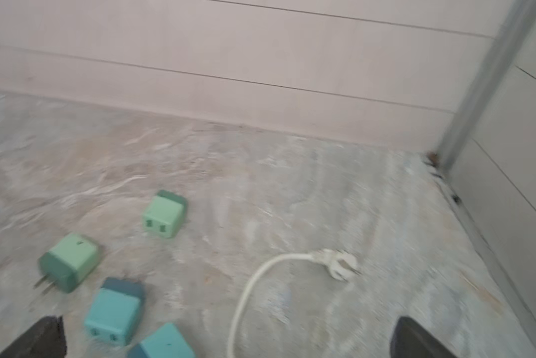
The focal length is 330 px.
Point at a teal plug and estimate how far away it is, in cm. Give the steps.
Pixel: (114, 314)
Edges: (94, 300), (138, 320)
Size in the image = √((138 - 94)² + (320 - 300)²) = 48 px
Real size ≈ 4.5 cm
Depth = focal length × real size / size in the image = 330 × 4.5 / 48 = 30.9 cm
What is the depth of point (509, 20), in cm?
49.2
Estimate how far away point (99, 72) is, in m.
0.631
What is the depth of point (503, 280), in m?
0.452
